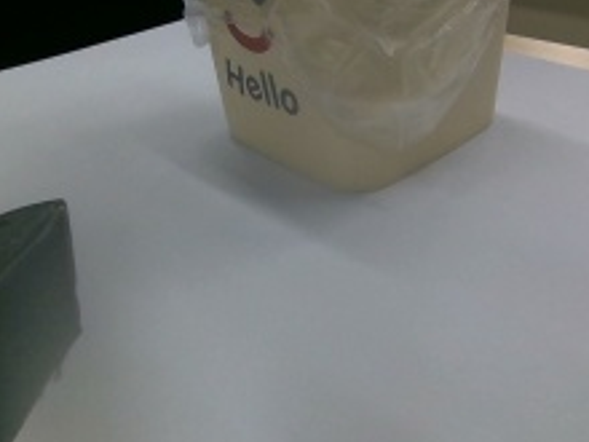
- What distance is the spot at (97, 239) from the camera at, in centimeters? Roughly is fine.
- 31 cm
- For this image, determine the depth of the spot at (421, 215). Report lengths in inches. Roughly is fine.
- 12 in
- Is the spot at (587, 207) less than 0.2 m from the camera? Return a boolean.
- false
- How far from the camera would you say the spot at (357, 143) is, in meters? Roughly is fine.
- 0.30 m
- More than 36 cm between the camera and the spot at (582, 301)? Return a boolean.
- false
